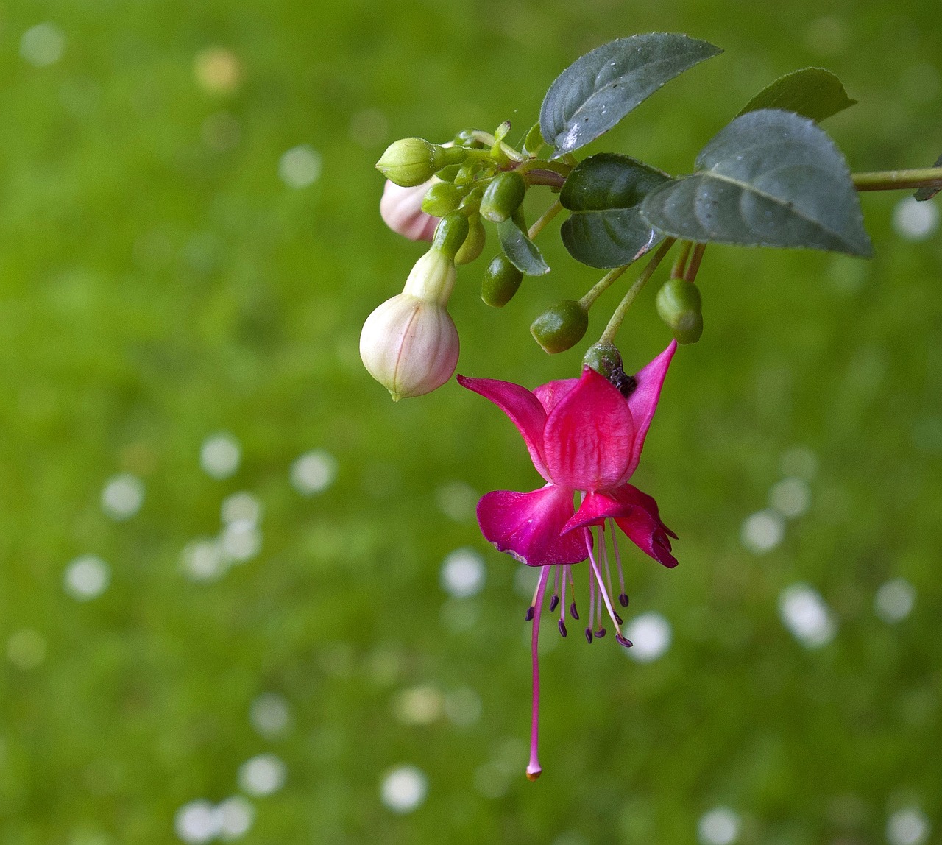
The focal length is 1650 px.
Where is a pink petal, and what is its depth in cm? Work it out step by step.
Pixel: (647, 402)
Edges: (625, 480), (672, 340)
Size in pixels = √((672 − 625)² + (480 − 340)²) = 148 px
Real size ≈ 2.4 cm
Distance from the camera = focal length × real size ÷ size in pixels = 1650 × 2.4 ÷ 148 = 26.8 cm
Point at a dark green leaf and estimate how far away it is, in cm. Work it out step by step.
Pixel: (764, 191)
Edges: (645, 198), (854, 191)
Size in pixels = √((854 − 645)² + (198 − 191)²) = 209 px
Real size ≈ 3.1 cm
Distance from the camera = focal length × real size ÷ size in pixels = 1650 × 3.1 ÷ 209 = 24.5 cm
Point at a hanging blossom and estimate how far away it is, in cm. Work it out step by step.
Pixel: (589, 469)
Edges: (533, 778), (589, 367)
Size in pixels = √((589 − 533)² + (778 − 367)²) = 415 px
Real size ≈ 7.0 cm
Distance from the camera = focal length × real size ÷ size in pixels = 1650 × 7.0 ÷ 415 = 27.8 cm
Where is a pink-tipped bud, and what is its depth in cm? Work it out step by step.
Pixel: (410, 345)
Edges: (404, 293), (414, 394)
Size in pixels = √((414 − 404)² + (394 − 293)²) = 101 px
Real size ≈ 1.8 cm
Distance from the camera = focal length × real size ÷ size in pixels = 1650 × 1.8 ÷ 101 = 29.4 cm
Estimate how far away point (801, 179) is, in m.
0.24
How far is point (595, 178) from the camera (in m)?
0.28
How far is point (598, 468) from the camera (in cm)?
27.8
